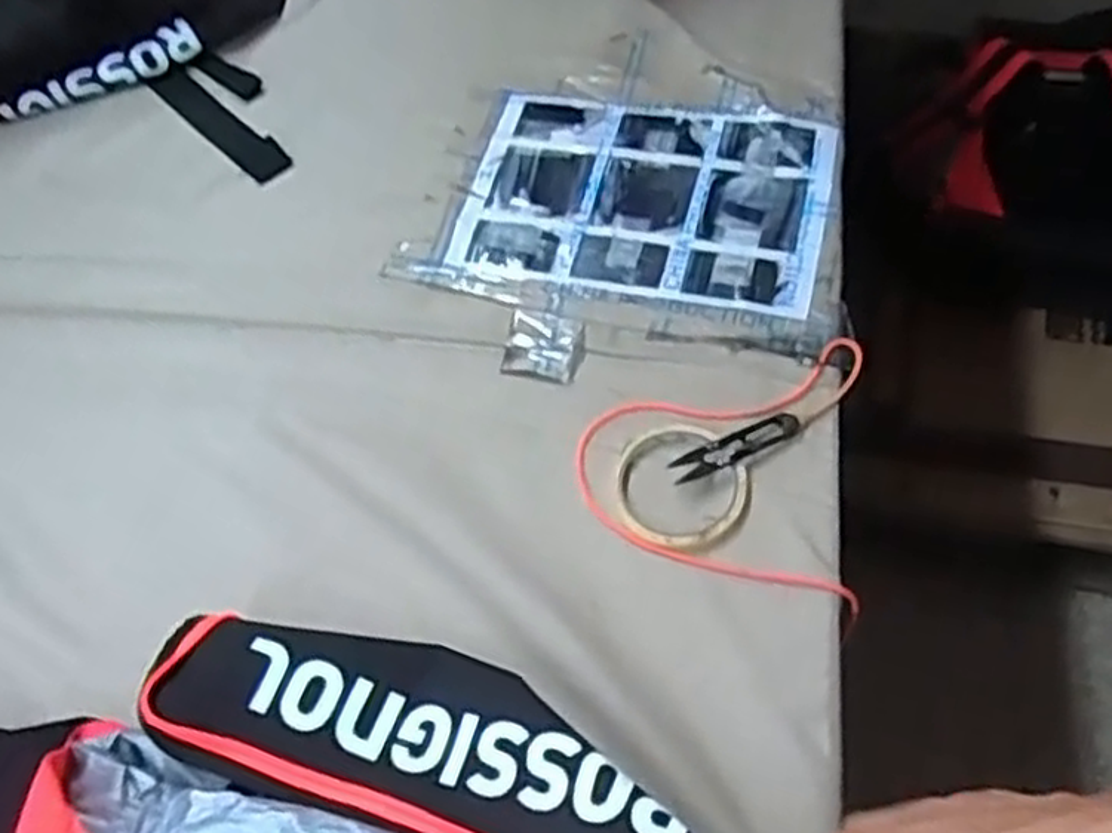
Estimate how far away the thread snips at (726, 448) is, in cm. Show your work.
Endpoints: (676, 480), (801, 427)
Real span ≈ 9.4 cm
Apparent span = √((801 - 676)² + (480 - 427)²) = 136 px
Focal length ≈ 1010 px
Distance from the camera = focal length × real span / apparent span = 1010 × 9.4 / 136 = 69.8 cm
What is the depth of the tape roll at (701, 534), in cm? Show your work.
Endpoints: (614, 487), (752, 487)
Real span ≈ 9.3 cm
Apparent span = 752 - 614 = 138 px
Distance from the camera = focal length × real span / apparent span = 1010 × 9.3 / 138 = 68.1 cm
